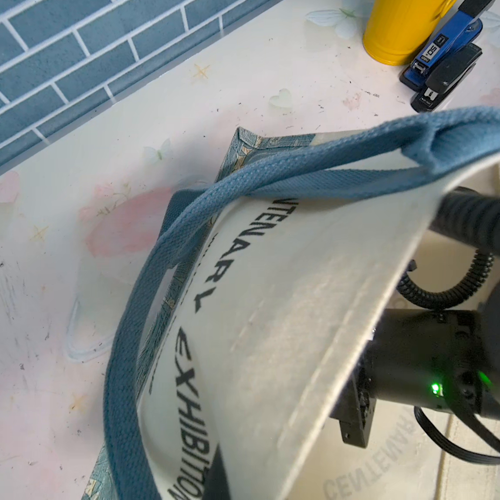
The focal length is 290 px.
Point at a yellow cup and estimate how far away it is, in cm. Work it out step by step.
Pixel: (414, 1)
Endpoints: (374, 4), (436, 24)
Size in pixels = √((436 - 374)² + (24 - 4)²) = 65 px
True size ≈ 8.3 cm
Depth = focal length × true size / size in pixels = 290 × 8.3 / 65 = 37.0 cm
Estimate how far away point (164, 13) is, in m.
0.43
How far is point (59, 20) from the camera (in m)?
0.37
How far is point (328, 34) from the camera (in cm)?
47.1
